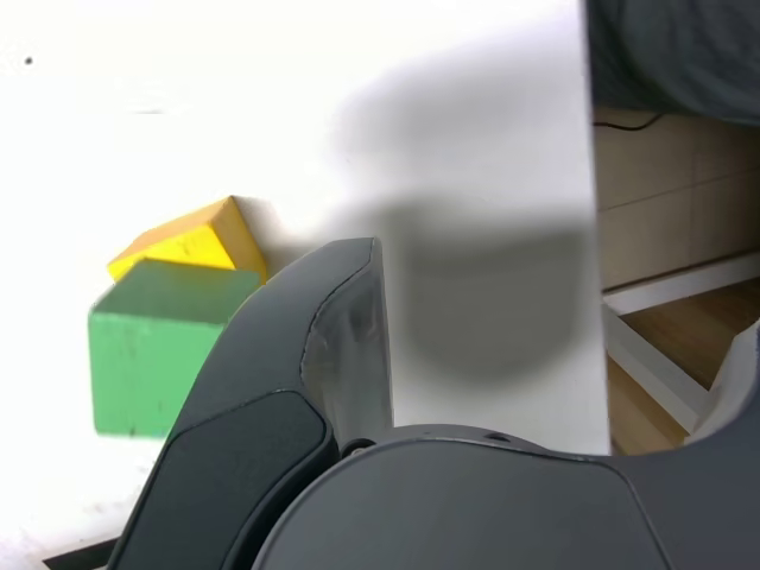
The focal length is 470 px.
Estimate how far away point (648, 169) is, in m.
1.017
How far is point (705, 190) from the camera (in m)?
1.047
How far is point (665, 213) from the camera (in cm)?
106.2
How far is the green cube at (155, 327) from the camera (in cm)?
14.0
